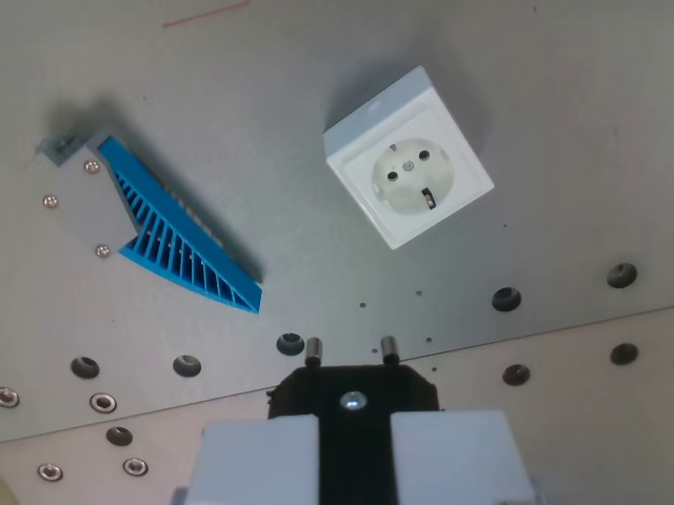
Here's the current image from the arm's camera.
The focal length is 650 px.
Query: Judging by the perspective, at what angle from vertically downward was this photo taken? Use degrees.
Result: 27 degrees.
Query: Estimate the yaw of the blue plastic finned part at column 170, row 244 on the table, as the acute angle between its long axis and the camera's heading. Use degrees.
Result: 41 degrees.
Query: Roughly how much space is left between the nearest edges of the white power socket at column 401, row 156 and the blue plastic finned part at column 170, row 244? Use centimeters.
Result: 8.4 cm.
